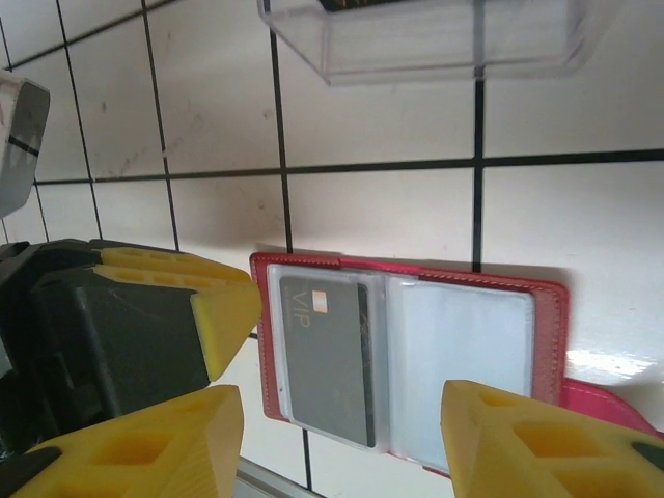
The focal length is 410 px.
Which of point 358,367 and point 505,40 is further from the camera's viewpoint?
point 358,367

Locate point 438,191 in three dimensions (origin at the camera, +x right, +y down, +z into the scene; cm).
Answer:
(4.5, -2.6, 17.2)

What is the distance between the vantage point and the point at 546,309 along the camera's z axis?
156 millimetres

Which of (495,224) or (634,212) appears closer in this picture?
(634,212)

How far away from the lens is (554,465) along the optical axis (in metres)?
0.06

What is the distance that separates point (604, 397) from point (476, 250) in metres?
0.07

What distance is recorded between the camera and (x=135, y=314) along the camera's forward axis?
0.434ft

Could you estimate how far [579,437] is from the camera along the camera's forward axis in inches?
2.61

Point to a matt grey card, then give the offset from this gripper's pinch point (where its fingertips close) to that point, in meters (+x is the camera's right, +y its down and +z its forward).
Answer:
[327, 357], offset (-0.004, 0.020, 0.122)

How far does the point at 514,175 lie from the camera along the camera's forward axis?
155mm

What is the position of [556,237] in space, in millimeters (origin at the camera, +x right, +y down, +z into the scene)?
(84, -6, 152)

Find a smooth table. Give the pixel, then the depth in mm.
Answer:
(375, 224), 192 mm

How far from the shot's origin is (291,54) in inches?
7.78

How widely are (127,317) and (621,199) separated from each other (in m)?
0.17

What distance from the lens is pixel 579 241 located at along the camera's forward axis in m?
0.15

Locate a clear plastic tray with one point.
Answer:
(415,58)

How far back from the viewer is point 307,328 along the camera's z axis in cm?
21.8

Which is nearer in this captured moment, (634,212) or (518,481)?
(518,481)

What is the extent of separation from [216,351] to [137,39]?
218 mm

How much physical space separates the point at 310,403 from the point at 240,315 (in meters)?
0.10
